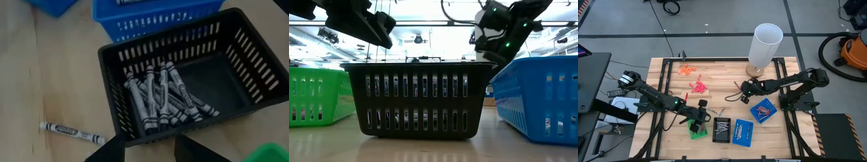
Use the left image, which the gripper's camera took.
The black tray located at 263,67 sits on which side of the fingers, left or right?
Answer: Right.
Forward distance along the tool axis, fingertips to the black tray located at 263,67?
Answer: Approximately 0.108m.
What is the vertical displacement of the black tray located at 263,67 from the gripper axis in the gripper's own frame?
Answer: 0.024m up.
